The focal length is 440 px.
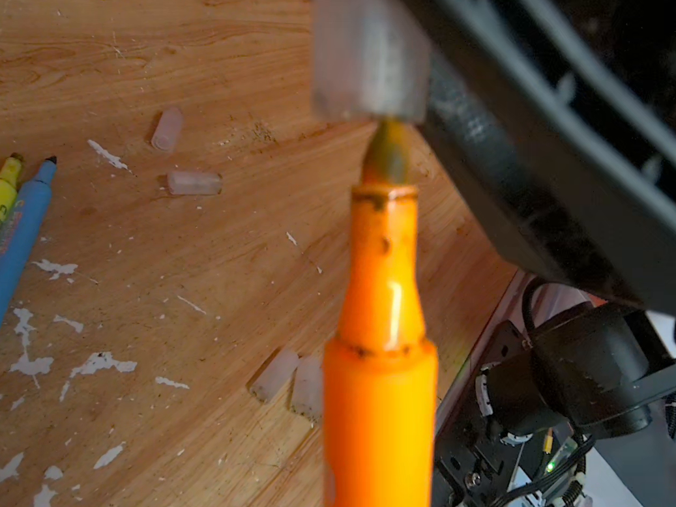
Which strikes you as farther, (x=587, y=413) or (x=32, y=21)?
(x=32, y=21)

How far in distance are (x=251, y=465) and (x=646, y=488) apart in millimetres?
462

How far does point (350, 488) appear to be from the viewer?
52 mm

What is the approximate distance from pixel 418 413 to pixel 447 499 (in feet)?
1.044

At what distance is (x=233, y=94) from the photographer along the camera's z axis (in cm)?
42.1

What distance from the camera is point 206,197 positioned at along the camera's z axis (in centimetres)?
34.3

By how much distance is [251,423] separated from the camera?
270mm

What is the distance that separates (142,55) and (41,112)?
0.107 m

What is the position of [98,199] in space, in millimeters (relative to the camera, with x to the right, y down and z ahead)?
(-154, -32, 296)

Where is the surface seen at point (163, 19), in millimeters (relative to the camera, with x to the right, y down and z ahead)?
(-156, -196, 423)

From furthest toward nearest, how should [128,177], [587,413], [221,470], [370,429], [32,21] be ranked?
[32,21] → [128,177] → [587,413] → [221,470] → [370,429]

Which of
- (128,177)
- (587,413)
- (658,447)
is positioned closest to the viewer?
(587,413)

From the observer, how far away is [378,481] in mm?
51

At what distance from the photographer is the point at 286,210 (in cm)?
38.2

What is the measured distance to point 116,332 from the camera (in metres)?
0.258

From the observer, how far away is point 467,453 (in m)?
0.338

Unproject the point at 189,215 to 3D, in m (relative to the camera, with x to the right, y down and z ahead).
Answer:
(-0.106, -0.025, 0.327)

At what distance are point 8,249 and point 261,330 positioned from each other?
0.480 ft

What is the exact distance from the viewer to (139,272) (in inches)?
11.20

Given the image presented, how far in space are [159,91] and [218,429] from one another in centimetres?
25.8

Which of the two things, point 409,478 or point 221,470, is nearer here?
point 409,478

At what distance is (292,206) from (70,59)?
187 millimetres

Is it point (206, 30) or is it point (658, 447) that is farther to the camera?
point (658, 447)
